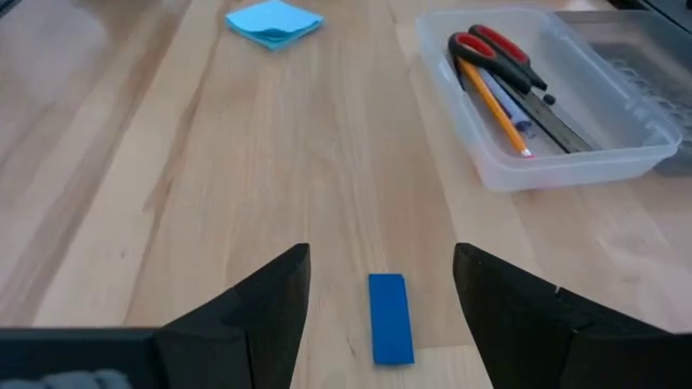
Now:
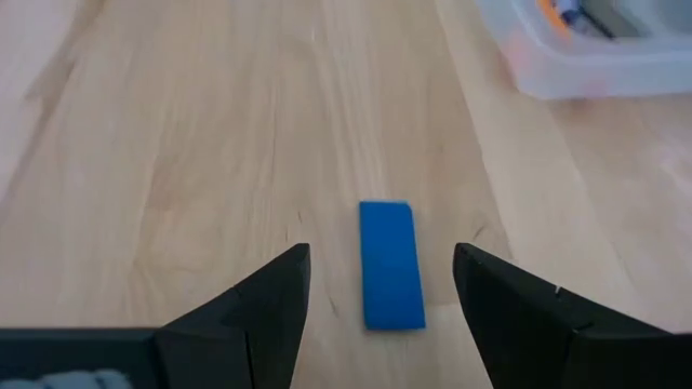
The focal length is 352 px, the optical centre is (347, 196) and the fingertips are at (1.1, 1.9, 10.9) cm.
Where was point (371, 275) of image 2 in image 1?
[377, 327]
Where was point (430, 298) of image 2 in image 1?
[418, 343]
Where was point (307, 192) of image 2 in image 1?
[332, 271]
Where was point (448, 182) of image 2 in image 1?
[431, 258]
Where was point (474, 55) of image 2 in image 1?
[451, 160]
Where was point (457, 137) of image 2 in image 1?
[439, 224]
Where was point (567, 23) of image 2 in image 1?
[521, 133]
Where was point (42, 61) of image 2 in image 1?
[152, 182]
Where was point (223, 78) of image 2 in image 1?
[271, 185]
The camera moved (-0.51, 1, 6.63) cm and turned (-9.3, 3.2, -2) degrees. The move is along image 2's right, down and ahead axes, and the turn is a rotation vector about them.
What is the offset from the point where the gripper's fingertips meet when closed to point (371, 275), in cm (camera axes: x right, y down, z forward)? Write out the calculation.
Match in image 1: (377, 327)
Lens distortion: small
Corrected for the turn = (377, 327) rotated by (9.3, -3.2, 2) degrees = (353, 265)
Disparity in x = 353 − 371 = -18 px
Pixels from centre = 353 − 347 = 6 px
Depth = (focal length × move right − pixels from centre × move ahead) ÷ disparity = (352 × (-0.51) − 6 × 6.63) ÷ (-18) = (-179.52 − 39.78) ÷ (-18) = -219.3 ÷ (-18) = 12.2 cm
Right of the camera = (x − centre x) × depth ÷ focal length = (371 − 347) × 12.2 ÷ 352 = 0.8 cm
Down from the camera = (y − centre y) × depth ÷ focal length = (275 − 196) × 12.2 ÷ 352 = 2.7 cm
Offset = (right, down, depth) − fingertips = (0.8, 2.7, 12.2) − (1.1, 1.9, 10.9) = (-0.3, 0.8, 1.3) cm
Between the fingers? maybe
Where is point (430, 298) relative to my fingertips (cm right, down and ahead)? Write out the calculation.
Match in image 1: (418, 343)
Lens distortion: small
Corrected for the turn = (418, 343) rotated by (9.3, -3.2, 2) degrees = (391, 281)
Disparity in x = 391 − 430 = -39 px
Pixels from centre = 391 − 347 = 44 px
Depth = (focal length × move right − pixels from centre × move ahead) ÷ disparity = (352 × (-0.51) − 44 × 6.63) ÷ (-39) = (-179.52 − 291.72) ÷ (-39) = -471.24 ÷ (-39) = 12.1 cm
Right of the camera = (x − centre x) × depth ÷ focal length = (430 − 347) × 12.1 ÷ 352 = 2.9 cm
Down from the camera = (y − centre y) × depth ÷ focal length = (298 − 196) × 12.1 ÷ 352 = 3.5 cm
Offset = (right, down, depth) − fingertips = (2.9, 3.5, 12.1) − (1.1, 1.9, 10.9) = (1.8, 1.6, 1.2) cm
Between the fingers? no
